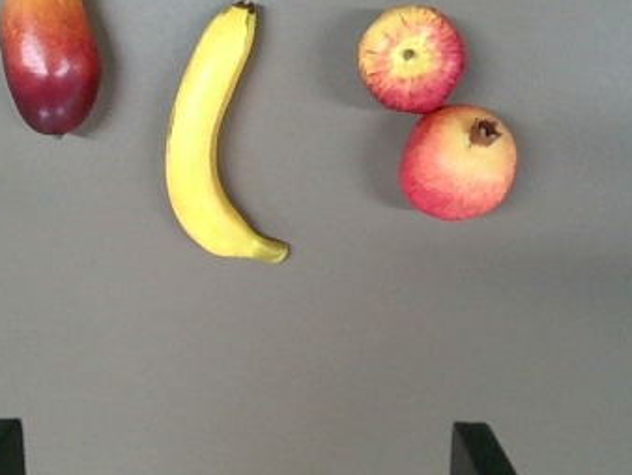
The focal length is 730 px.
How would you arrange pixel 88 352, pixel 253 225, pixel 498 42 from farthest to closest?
pixel 88 352, pixel 253 225, pixel 498 42

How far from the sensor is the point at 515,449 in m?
0.59

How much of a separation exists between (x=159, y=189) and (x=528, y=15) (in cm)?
30.0

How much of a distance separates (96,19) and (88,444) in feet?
1.15

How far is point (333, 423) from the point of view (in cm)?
59.8

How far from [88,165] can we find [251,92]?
0.462ft

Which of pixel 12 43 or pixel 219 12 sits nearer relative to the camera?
pixel 12 43

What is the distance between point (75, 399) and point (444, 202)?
0.35 metres

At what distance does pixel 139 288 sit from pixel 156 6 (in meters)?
0.22

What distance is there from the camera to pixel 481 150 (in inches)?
18.34

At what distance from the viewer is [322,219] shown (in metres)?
0.56

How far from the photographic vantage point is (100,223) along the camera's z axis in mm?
567

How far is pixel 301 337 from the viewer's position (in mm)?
581

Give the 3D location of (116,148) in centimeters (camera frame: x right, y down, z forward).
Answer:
(-15.4, -6.9, 55.1)

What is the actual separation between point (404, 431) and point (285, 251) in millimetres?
177

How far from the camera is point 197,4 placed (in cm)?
51.9

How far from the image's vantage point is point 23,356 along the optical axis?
600 millimetres

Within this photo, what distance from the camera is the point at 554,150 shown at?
532mm

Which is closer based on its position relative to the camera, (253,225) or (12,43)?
(12,43)

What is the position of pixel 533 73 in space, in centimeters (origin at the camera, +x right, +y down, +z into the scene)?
(15.6, -11.8, 51.9)

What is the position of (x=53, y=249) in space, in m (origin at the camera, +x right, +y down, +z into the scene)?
(-0.211, 0.010, 0.574)

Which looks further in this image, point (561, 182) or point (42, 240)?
point (42, 240)

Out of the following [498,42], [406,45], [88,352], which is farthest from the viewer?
[88,352]
